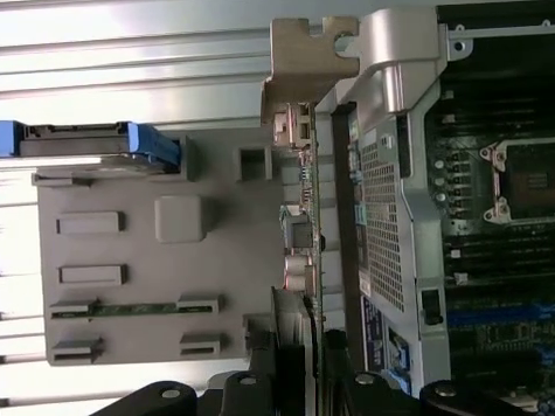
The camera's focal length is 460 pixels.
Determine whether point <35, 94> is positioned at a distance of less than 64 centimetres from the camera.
yes
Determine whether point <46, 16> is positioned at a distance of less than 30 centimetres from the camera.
no
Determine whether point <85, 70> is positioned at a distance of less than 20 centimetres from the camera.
no
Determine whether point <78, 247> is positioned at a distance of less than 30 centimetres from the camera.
no
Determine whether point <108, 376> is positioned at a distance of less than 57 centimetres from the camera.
yes
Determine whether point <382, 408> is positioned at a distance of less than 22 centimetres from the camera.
yes
